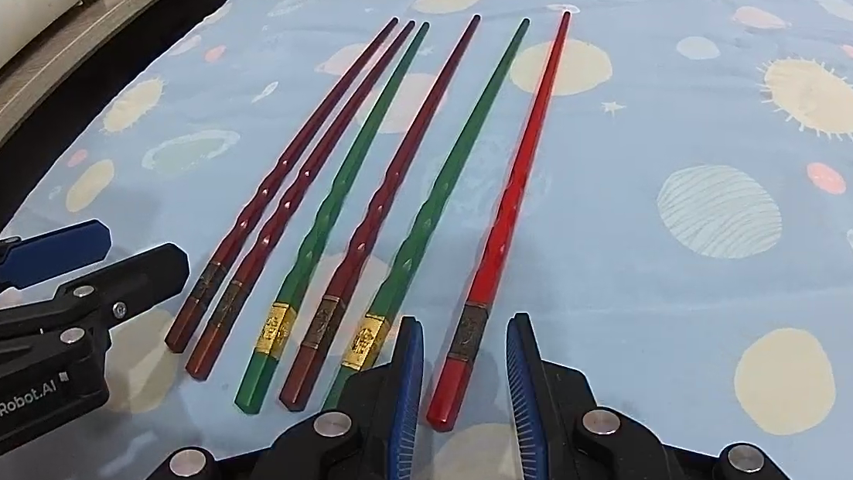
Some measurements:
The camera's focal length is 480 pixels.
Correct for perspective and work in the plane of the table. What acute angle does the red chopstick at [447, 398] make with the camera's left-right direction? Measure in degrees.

67 deg.

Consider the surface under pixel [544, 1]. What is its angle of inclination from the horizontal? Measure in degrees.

0 deg.

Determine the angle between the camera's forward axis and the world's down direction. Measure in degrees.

41 deg.

